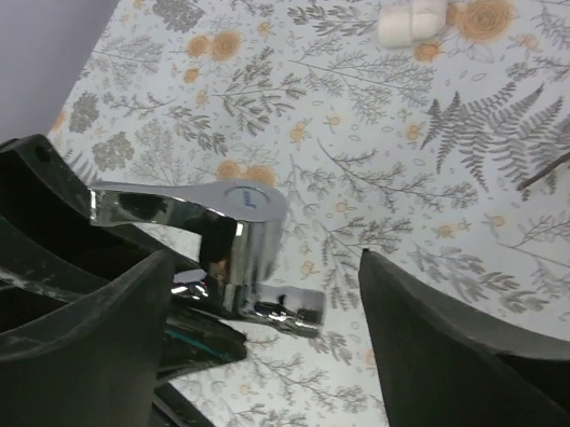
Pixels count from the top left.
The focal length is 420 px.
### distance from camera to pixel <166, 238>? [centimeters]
48.4 centimeters

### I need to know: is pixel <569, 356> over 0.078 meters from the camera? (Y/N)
N

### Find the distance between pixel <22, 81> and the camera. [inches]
23.6 inches

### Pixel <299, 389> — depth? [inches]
15.5 inches

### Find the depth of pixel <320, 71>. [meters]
0.447 meters

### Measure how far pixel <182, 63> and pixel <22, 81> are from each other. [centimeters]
26.6 centimeters

